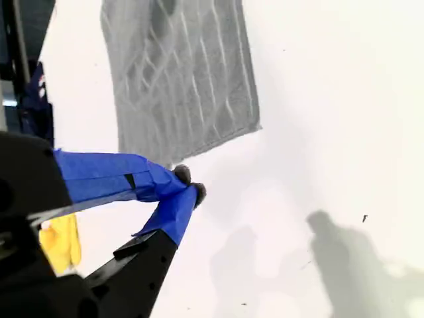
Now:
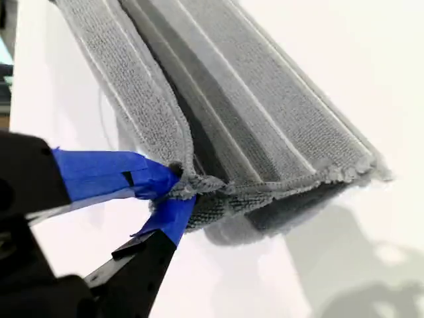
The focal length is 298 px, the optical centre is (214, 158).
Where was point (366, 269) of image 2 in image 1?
[407, 130]
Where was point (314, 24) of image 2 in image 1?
out of view
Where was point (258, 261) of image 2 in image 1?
[307, 111]
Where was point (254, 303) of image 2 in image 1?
[290, 144]
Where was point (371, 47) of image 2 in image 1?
out of view
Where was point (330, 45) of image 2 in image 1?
out of view
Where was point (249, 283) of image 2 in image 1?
[291, 128]
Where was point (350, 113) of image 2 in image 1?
out of view
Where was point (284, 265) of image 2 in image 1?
[331, 117]
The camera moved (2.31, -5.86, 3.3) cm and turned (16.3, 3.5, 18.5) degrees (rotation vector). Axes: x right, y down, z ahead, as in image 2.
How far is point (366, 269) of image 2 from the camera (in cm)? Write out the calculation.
Match in image 1: (407, 130)
Lens distortion: small
With the camera's turn undone = (407, 130) rotated by (-16.3, -3.5, -18.5) degrees = (375, 159)
Parallax in y = 159 - 269 = -110 px
Pixels from centre = 159 - 158 = 1 px
Depth = (focal length · move down - pixels from centre · move ahead) / parallax = (298 · (-5.86) - 1 · 3.3) / (-110) = (-1746.28 - 3.3) / (-110) = -1749.58 / (-110) = 15.9 cm
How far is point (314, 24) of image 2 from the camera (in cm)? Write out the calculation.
Match in image 1: out of view, so can't triangulate
Depth ≈ 17.1 cm
